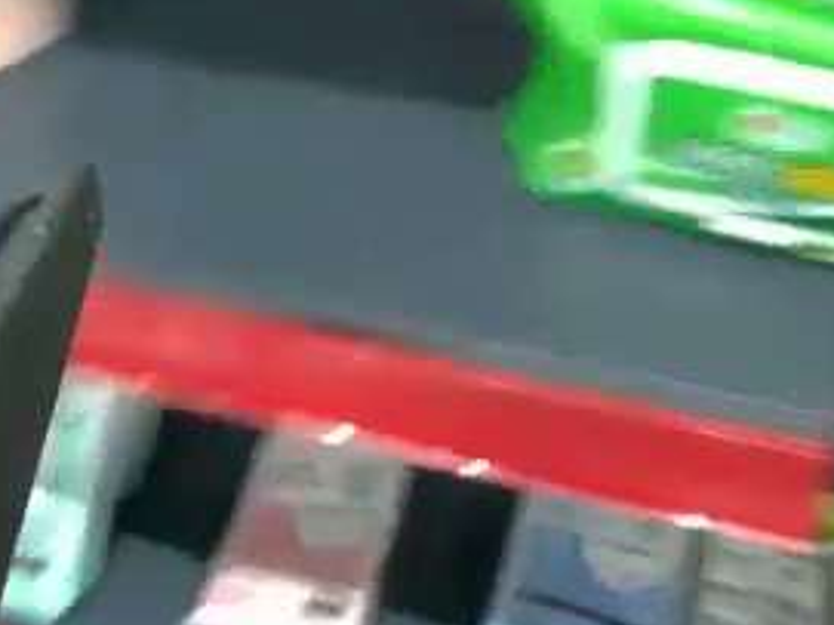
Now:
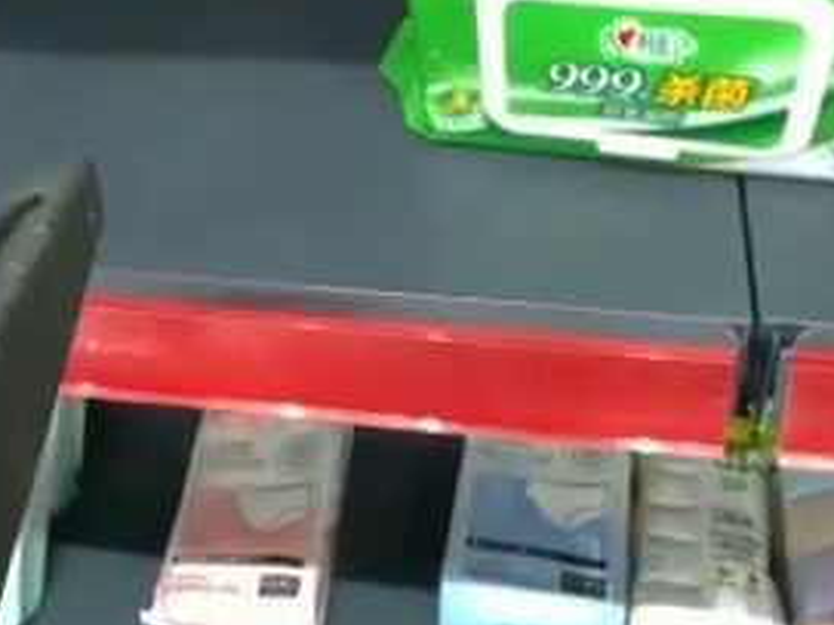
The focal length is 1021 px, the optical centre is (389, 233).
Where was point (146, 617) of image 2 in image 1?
[187, 620]
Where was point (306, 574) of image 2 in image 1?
[352, 600]
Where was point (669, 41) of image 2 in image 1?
[802, 132]
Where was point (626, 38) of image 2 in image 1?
[758, 124]
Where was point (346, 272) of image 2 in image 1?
[450, 317]
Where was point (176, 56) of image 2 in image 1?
[304, 82]
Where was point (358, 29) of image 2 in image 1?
[483, 76]
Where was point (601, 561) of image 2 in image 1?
out of view
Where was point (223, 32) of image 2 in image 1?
[351, 63]
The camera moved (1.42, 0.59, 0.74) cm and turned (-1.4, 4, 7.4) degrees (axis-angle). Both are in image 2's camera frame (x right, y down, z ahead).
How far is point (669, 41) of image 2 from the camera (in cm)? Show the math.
Match in image 1: (802, 132)
Lens distortion: small
Corrected for the turn = (802, 132) rotated by (1.4, -4, -7.4) degrees = (705, 63)
Shift in x = 705 - 669 = 36 px
Pixels from centre = 705 - 389 = 316 px
Depth = (focal length * move right - pixels from centre * move ahead) / shift = (1021 * 1.42 - 316 * 0.74) / 36 = (1449.82 - 233.84) / 36 = 1215.98 / 36 = 33.8 cm
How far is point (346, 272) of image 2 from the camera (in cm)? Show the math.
Match in image 1: (450, 317)
Lens distortion: small
Corrected for the turn = (450, 317) rotated by (1.4, -4, -7.4) degrees = (387, 288)
Shift in x = 387 - 346 = 41 px
Pixels from centre = 387 - 389 = -2 px
Depth = (focal length * move right - pixels from centre * move ahead) / shift = (1021 * 1.42 - (-2) * 0.74) / 41 = (1449.82 - (-1.48)) / 41 = 1451.3 / 41 = 35.4 cm
